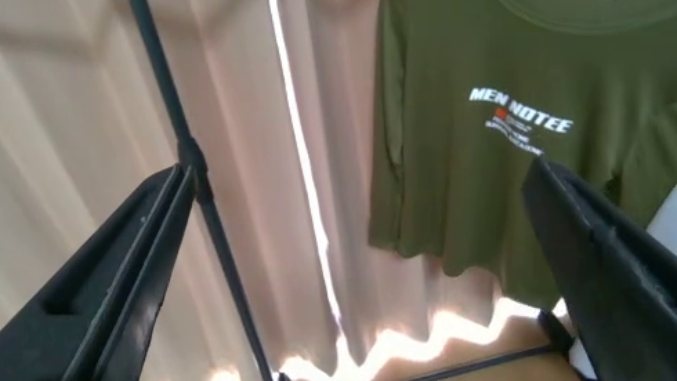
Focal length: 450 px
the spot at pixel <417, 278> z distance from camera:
95.6 cm
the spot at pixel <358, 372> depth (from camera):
111.5 cm
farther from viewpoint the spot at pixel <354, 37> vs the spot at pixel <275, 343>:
the spot at pixel <275, 343>
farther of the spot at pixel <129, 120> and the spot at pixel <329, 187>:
the spot at pixel <329, 187>
